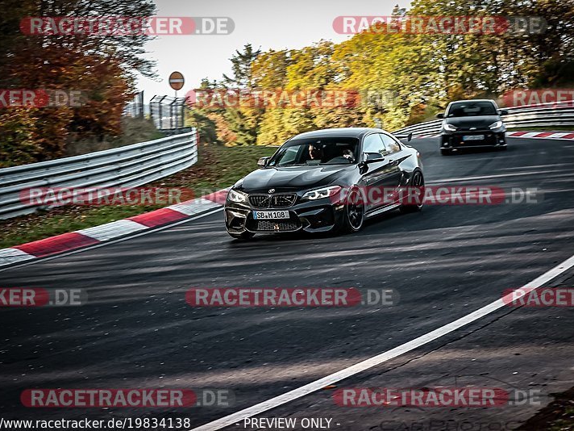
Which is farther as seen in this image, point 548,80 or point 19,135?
point 548,80

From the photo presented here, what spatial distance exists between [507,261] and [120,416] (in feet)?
18.0

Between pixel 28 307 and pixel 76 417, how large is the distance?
398 cm

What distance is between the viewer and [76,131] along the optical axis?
917 inches

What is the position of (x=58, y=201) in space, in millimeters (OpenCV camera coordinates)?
(-4745, -293, 16958)

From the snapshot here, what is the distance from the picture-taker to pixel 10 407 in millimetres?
5685

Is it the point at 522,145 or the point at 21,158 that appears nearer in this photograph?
the point at 21,158

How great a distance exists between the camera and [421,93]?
71114 millimetres

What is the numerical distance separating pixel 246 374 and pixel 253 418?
0.89m

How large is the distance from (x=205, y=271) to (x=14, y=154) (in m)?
10.9

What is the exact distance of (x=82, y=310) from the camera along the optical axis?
8.62m

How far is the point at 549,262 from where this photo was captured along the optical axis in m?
9.18

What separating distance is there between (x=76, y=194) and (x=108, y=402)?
483 inches

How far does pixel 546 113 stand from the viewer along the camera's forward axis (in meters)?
36.7

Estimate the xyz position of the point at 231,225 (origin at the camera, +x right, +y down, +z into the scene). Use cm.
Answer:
(-82, 15, 1216)

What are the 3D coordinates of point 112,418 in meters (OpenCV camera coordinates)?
(-1.14, 1.32, 5.33)

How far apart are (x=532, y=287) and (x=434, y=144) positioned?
23.0 m

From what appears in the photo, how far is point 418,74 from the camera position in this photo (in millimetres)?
71176

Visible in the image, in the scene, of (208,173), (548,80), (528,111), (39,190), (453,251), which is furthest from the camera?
(548,80)

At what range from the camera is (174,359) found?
658 cm

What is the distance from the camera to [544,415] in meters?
4.82

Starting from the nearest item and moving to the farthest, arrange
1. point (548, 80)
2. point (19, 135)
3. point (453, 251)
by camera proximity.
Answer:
point (453, 251), point (19, 135), point (548, 80)

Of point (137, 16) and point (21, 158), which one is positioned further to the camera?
point (137, 16)
